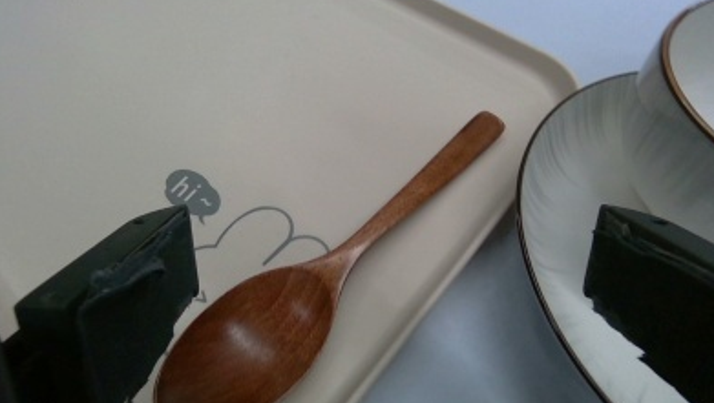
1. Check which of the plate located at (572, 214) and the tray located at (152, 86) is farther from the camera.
The tray, I'd say.
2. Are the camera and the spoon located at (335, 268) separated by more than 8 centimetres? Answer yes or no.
yes
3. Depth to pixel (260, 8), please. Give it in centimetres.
I'd say 25.5 centimetres.
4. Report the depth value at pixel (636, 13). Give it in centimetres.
Somewhere near 25.7 centimetres.
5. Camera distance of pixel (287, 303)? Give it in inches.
5.6 inches.
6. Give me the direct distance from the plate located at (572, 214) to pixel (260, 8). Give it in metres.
~0.221 metres
